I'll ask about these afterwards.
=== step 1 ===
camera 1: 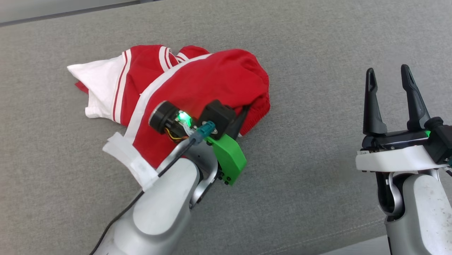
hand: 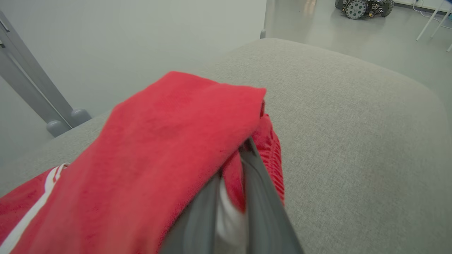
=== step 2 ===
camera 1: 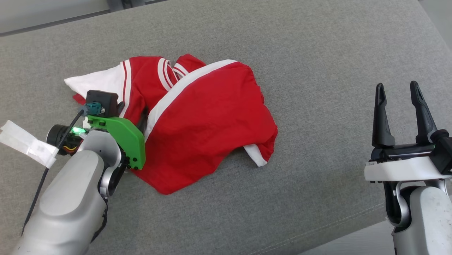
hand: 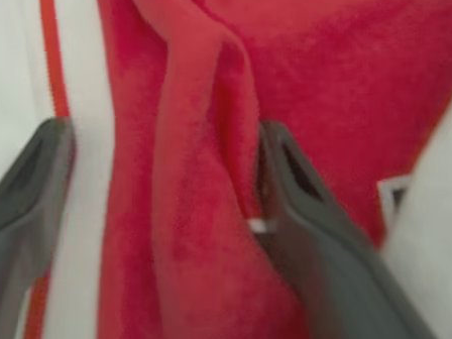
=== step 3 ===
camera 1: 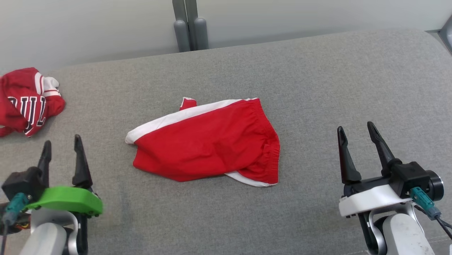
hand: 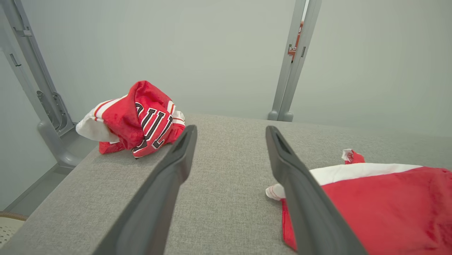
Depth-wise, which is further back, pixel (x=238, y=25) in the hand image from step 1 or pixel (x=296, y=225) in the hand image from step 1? Pixel (x=238, y=25) in the hand image from step 1.
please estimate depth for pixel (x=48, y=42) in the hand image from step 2 0.113 metres.
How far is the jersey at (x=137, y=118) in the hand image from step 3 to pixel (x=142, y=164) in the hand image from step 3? 0.076 metres.
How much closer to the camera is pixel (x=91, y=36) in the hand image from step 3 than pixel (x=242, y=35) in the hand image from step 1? 0.239 metres.
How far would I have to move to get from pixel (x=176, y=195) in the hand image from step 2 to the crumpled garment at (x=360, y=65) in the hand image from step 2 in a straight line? 0.051 metres.
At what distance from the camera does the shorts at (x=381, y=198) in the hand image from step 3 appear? 0.200 metres.
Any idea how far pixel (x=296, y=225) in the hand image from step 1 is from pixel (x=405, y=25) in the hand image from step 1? 3.435 metres.
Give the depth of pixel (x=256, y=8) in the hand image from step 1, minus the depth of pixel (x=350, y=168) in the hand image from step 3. 0.633 metres.
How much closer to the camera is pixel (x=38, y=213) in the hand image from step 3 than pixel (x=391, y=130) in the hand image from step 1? 0.041 metres.
